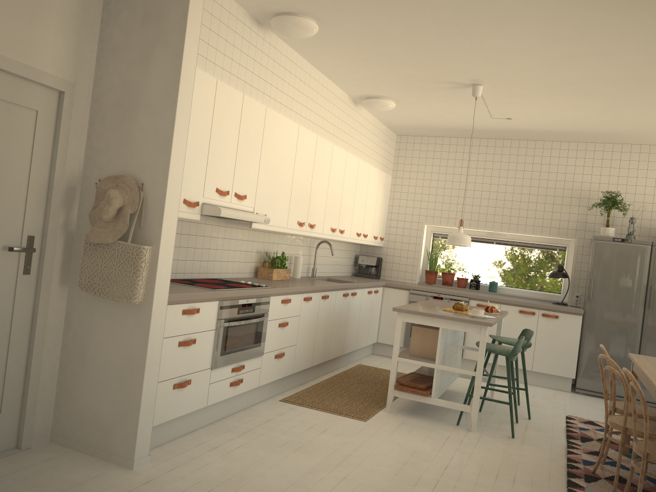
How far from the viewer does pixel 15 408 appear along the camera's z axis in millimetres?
3058

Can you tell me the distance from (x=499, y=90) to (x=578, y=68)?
88 centimetres

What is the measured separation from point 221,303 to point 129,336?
29.3 inches

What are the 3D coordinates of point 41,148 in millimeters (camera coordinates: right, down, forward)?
(-1530, -496, 3032)

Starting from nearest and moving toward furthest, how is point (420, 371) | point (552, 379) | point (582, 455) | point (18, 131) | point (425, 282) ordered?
point (18, 131) → point (582, 455) → point (420, 371) → point (552, 379) → point (425, 282)

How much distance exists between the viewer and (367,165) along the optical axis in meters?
6.75

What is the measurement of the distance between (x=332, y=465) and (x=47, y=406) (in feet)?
5.50

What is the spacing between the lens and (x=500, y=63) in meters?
4.49

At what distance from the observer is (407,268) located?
7577mm

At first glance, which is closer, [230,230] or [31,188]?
[31,188]

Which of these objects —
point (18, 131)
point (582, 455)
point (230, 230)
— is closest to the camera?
point (18, 131)

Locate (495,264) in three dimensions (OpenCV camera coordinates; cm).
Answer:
(216, 29, 732)

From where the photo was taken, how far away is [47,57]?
2971 mm

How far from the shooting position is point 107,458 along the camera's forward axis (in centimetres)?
308

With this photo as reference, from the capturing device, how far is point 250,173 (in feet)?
14.2

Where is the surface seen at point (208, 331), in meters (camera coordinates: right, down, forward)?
(-0.76, 0.57, 3.63)

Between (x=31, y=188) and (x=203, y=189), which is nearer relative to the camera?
(x=31, y=188)

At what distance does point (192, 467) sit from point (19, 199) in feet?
5.61

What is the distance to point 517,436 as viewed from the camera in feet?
14.6

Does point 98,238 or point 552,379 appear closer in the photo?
point 98,238

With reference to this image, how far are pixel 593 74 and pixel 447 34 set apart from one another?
1345 mm

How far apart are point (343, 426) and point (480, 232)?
3.99 metres

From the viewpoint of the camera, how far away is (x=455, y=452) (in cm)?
390
